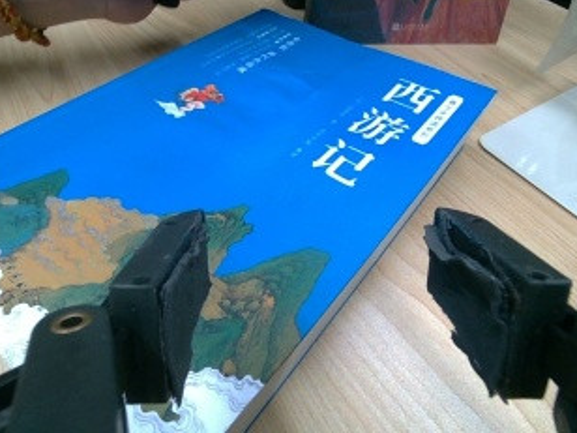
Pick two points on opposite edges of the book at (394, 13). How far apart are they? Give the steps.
Actual size ~ 16.4 cm
Edge pixels: (306, 13), (504, 13)
Size in the image = 504 - 306 = 198 px
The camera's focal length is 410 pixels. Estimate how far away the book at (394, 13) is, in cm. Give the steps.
Distance = focal length * actual size / size in the image = 410 * 16.4 / 198 = 34.0 cm
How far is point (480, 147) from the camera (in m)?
0.257
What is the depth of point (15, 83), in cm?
26.4
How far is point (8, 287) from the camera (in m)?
0.140
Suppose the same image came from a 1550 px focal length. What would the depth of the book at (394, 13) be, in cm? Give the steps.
Distance = focal length * actual size / size in the image = 1550 * 16.4 / 198 = 128.4 cm
